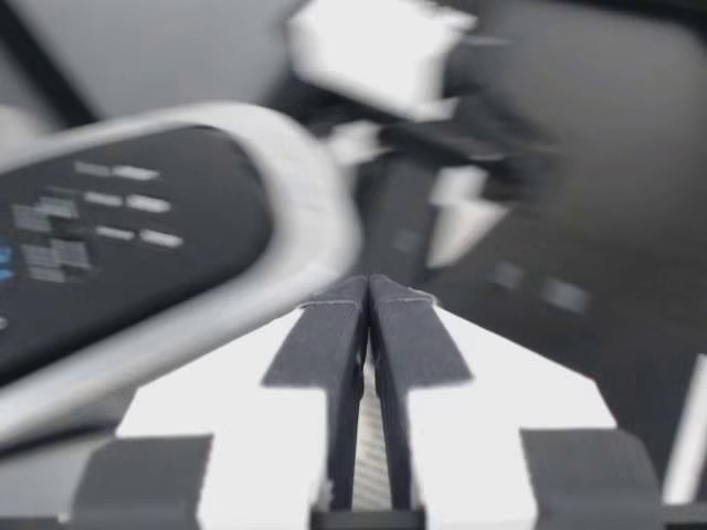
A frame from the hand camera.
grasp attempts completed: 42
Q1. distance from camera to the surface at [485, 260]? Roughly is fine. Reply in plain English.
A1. The surface at [485, 260] sits about 539 millimetres away.

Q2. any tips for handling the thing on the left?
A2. Hold the rim, avoid pressing the panel

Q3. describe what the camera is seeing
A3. A blurry close-up of a white-rimmed device with a dark marked panel on the left, black and white shapes behind it, and the gripper's black and white fingers at the bottom.

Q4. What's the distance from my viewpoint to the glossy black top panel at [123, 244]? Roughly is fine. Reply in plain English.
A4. Roughly 233 millimetres.

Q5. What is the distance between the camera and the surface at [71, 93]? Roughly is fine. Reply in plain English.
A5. I'd estimate 433 millimetres.

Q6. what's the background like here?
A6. It's mostly dark grey and out of focus, with some blurry black and white shapes.

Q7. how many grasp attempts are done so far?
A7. 42 grasp attempts have been completed.

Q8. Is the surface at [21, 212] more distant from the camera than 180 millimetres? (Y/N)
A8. Y

